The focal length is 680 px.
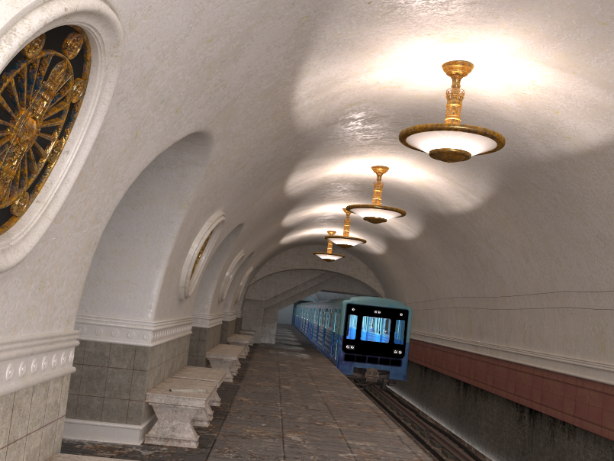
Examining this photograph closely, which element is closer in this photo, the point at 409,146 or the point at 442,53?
the point at 442,53

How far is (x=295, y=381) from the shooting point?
1417cm

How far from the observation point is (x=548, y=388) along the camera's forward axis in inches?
412

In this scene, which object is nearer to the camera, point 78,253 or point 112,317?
point 78,253

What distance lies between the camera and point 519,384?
38.3 ft

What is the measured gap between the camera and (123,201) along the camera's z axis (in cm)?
664

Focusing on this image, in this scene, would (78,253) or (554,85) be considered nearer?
(78,253)

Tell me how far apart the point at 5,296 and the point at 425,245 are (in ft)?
44.8

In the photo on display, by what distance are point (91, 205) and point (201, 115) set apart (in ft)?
4.60

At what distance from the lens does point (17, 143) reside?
260cm

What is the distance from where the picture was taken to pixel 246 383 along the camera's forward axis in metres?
12.8

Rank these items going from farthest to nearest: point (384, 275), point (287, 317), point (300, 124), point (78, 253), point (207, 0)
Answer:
point (287, 317) → point (384, 275) → point (300, 124) → point (78, 253) → point (207, 0)

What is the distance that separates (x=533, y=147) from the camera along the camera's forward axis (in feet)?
26.5

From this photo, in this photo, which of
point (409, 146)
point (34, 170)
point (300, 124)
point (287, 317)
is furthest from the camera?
point (287, 317)

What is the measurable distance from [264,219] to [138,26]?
406 inches

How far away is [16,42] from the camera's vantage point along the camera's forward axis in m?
2.14

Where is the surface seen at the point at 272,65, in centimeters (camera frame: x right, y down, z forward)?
(-26, -127, 525)

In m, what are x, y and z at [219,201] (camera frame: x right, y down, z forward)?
(-1.04, -0.35, 8.05)

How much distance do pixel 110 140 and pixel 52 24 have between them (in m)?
1.37

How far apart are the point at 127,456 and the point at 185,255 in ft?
8.09

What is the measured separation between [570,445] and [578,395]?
0.84 metres

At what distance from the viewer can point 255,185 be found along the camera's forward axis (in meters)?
9.36

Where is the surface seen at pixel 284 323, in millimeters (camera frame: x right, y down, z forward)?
(-2063, 8651, 62937)
